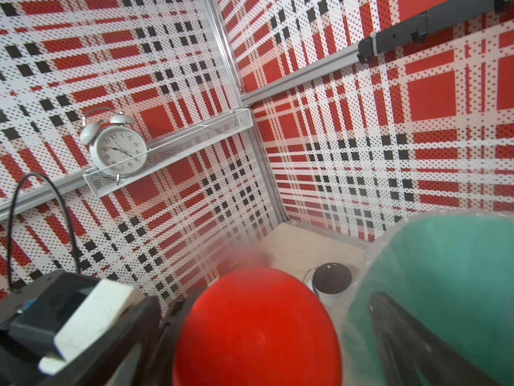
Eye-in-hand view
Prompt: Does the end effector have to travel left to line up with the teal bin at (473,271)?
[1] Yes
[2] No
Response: 2

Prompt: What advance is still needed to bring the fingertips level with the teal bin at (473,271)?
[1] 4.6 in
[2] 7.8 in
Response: 1

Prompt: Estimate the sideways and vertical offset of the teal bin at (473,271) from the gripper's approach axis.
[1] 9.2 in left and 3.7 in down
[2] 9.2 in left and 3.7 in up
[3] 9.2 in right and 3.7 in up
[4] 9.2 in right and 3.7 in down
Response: 4

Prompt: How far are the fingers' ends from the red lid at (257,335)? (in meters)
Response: 0.016 m

